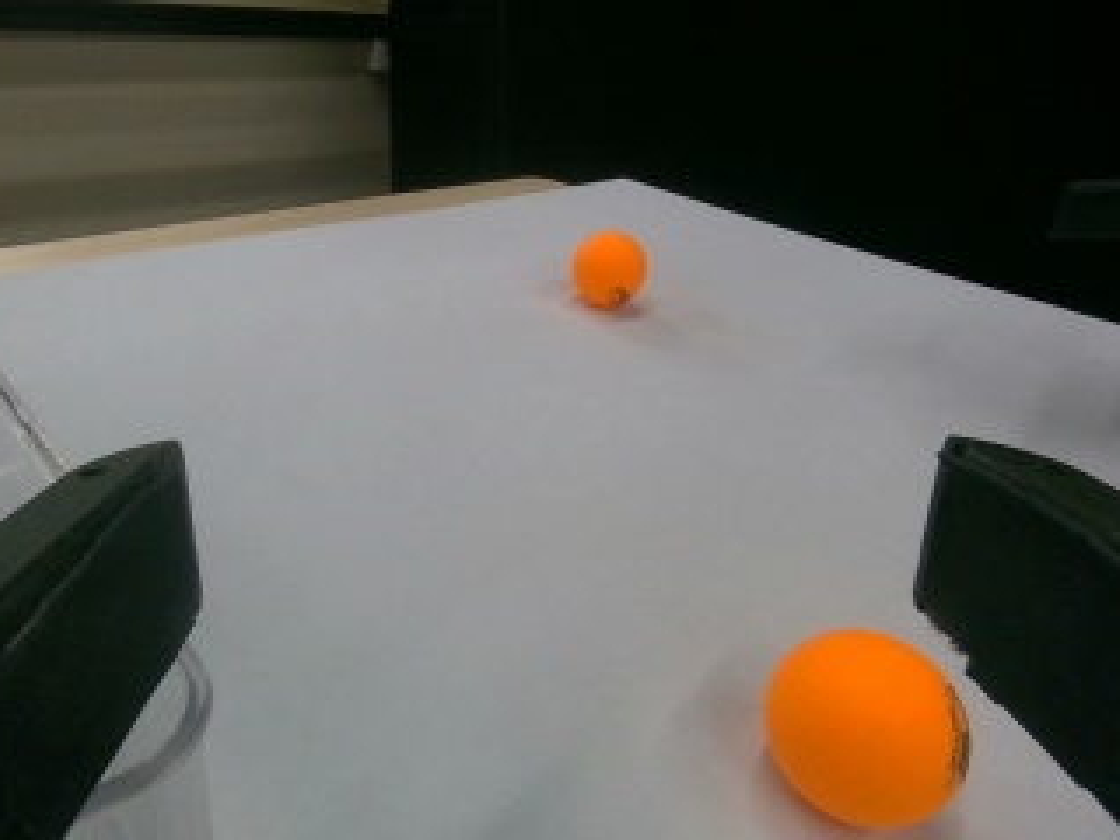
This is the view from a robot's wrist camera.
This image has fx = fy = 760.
Prompt: What gripper opening do I need for the orange ball @ (610, 264) in cm? A rough figure will do. Say it as you would aloud.
Response: Four centimetres.

Prompt: In this picture, how far from the camera is the orange ball @ (610, 264) in cm? A rough figure will do. Say it as you would aloud.
Response: Forty centimetres.

